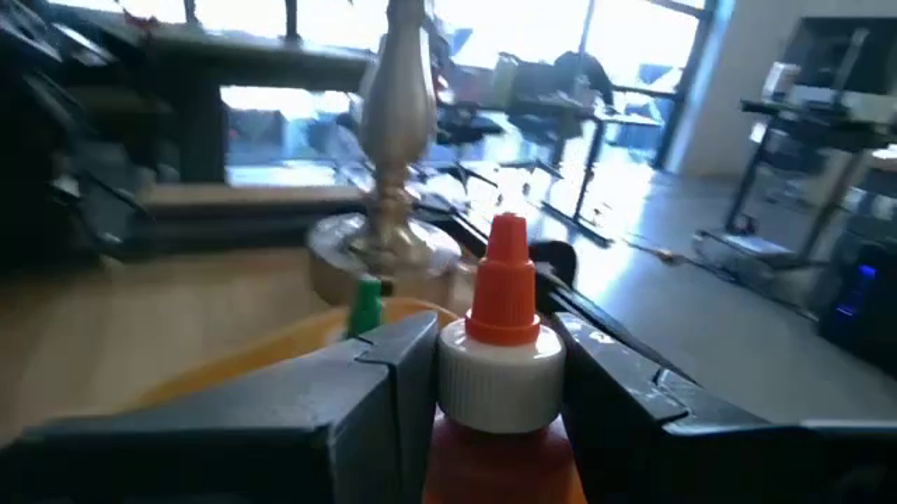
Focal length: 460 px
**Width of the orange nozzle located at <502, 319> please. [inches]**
approximately 0.5 inches

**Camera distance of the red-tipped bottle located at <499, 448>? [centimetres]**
approximately 8.8 centimetres

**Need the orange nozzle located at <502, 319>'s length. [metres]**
approximately 0.027 metres

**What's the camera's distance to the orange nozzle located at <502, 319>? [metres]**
approximately 0.091 metres

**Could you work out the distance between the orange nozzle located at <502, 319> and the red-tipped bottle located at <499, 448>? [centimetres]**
approximately 2.5 centimetres

